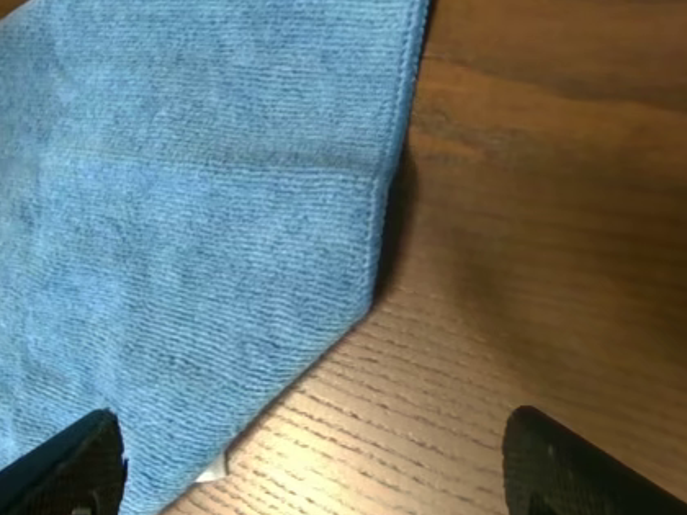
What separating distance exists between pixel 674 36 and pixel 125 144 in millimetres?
173

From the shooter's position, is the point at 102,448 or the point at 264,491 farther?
the point at 264,491

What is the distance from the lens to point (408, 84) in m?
0.158

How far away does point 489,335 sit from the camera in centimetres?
14.8

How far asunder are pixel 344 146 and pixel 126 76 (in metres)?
0.094

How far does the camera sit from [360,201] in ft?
0.522

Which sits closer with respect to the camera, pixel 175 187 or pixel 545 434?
pixel 545 434

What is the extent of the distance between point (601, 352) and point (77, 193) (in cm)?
18.6

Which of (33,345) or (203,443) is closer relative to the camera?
(203,443)

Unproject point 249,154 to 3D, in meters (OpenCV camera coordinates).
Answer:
(-0.031, -0.034, 0.175)

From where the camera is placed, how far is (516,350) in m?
0.146

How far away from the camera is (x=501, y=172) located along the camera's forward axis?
149mm

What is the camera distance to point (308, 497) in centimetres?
16.6

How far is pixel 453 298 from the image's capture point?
15.2 cm

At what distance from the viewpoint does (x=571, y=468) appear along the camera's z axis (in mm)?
75

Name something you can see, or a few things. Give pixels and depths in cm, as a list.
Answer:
- cloth [149, 210]: 18.7 cm

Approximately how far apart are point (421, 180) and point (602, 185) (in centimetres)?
4.7

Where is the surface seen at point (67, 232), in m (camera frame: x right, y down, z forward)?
(-0.109, -0.010, 0.202)
